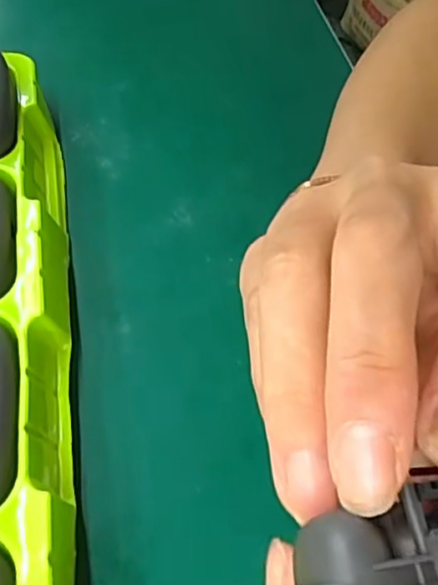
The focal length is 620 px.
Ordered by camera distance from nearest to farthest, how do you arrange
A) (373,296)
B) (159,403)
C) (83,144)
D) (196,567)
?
(373,296)
(196,567)
(159,403)
(83,144)

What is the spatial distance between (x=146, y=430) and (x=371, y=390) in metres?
0.141

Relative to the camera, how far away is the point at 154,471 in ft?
0.775

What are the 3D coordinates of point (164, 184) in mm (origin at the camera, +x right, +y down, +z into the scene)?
(-28, -55, 315)

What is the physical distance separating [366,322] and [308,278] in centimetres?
2.1

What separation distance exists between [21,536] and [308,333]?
0.117 meters

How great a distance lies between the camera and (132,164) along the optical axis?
31.8 centimetres

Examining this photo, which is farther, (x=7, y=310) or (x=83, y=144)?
(x=83, y=144)

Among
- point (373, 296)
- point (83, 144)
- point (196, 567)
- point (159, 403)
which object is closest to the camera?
point (373, 296)

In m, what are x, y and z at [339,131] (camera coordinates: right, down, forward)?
(0.057, -0.076, 0.292)

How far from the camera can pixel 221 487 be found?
23.7 centimetres

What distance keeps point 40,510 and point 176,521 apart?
0.052m

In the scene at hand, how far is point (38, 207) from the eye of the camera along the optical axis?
259 mm

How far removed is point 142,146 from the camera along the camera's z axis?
12.92 inches

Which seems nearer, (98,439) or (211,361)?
(98,439)

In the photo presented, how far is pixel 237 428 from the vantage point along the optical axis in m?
0.248

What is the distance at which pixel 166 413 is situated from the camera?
9.78 inches

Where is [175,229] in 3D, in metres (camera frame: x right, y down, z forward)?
(-0.021, -0.030, 0.298)

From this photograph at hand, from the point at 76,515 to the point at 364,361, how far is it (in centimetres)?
14.1

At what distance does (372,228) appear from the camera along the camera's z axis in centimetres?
13.2

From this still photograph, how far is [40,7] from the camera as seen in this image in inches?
16.01

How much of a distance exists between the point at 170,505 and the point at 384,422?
0.134 meters

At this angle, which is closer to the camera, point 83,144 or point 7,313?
point 7,313
